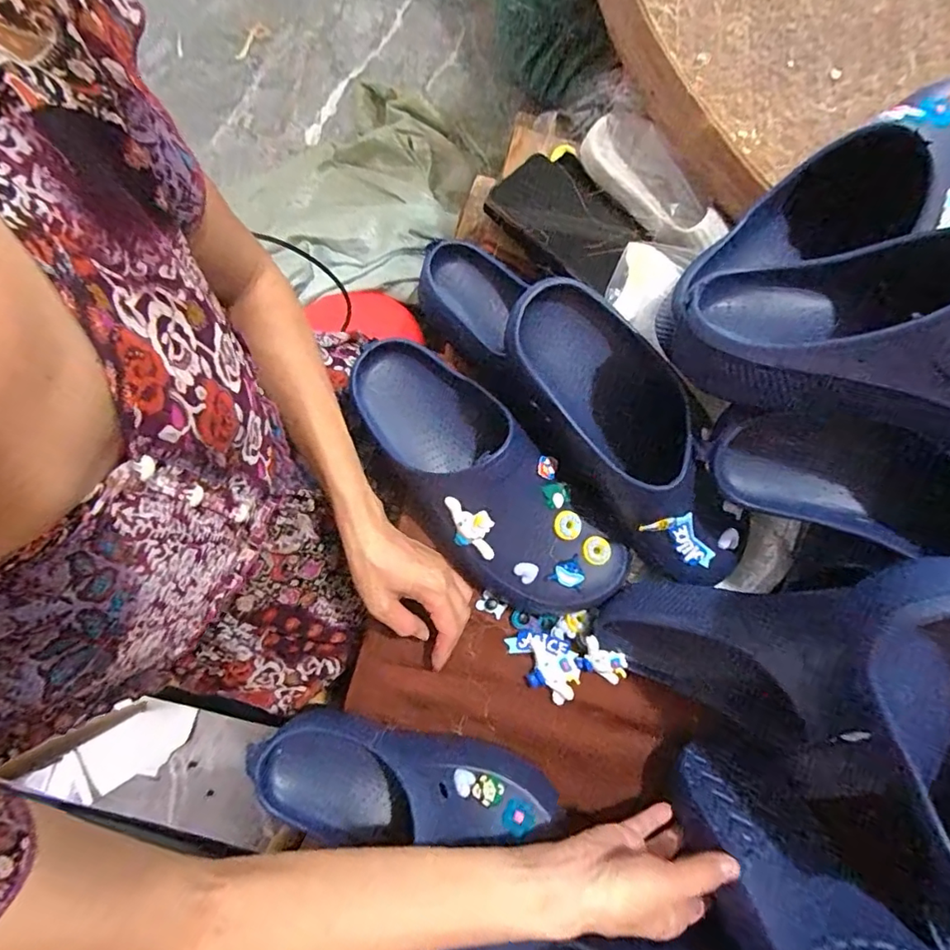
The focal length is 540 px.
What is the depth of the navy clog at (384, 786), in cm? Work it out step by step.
Opposite edges: (250, 776), (546, 778)
True size ≈ 23.6 cm
Apparent size = √((546 − 250)² + (778 − 776)²) = 296 px
Depth = focal length × true size / apparent size = 540 × 23.6 / 296 = 43.1 cm
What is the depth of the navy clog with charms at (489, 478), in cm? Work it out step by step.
Opposite edges: (364, 349), (587, 610)
True size ≈ 30.4 cm
Apparent size = √((587 − 364)² + (610 − 349)²) = 343 px
Depth = focal length × true size / apparent size = 540 × 30.4 / 343 = 47.9 cm
